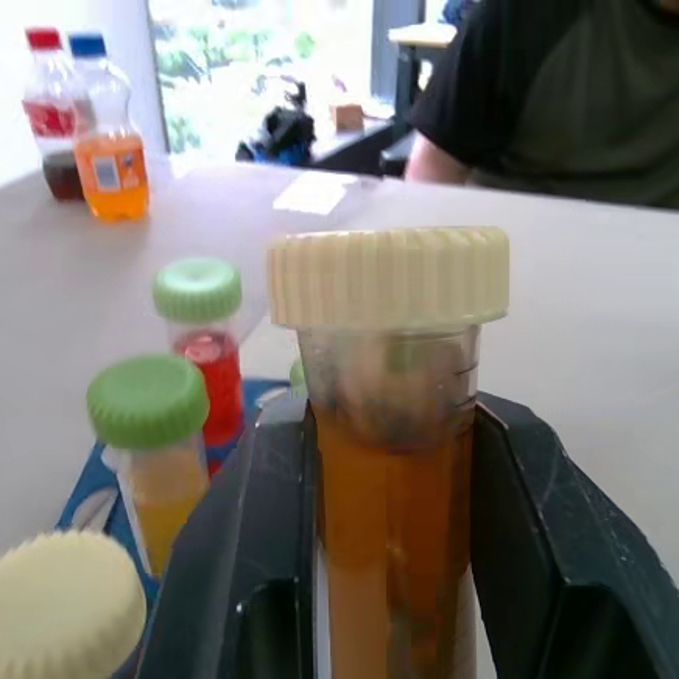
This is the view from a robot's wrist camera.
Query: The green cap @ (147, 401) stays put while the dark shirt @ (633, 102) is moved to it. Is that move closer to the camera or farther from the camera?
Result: closer
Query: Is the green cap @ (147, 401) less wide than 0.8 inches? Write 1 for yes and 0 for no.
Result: 0
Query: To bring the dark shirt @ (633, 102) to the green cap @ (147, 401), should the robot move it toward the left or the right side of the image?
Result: left
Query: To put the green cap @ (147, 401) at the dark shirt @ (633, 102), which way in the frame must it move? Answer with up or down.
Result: up
